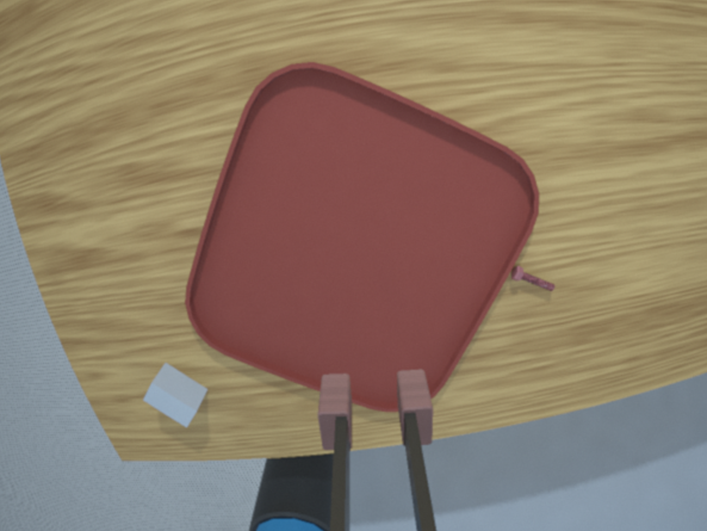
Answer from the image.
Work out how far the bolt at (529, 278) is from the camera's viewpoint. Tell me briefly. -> In camera coordinates, the bolt at (529, 278) has a depth of 30.5 cm.
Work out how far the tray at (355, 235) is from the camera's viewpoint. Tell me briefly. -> In camera coordinates, the tray at (355, 235) has a depth of 30.3 cm.
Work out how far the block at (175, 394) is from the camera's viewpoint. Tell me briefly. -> In camera coordinates, the block at (175, 394) has a depth of 33.0 cm.
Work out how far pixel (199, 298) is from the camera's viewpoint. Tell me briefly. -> In camera coordinates, pixel (199, 298) has a depth of 32.5 cm.
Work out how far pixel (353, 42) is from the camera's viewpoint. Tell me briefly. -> In camera coordinates, pixel (353, 42) has a depth of 26.2 cm.
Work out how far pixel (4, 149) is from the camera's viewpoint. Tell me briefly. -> In camera coordinates, pixel (4, 149) has a depth of 29.1 cm.
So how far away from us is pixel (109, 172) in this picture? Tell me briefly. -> The estimated depth of pixel (109, 172) from the camera is 29.6 cm.
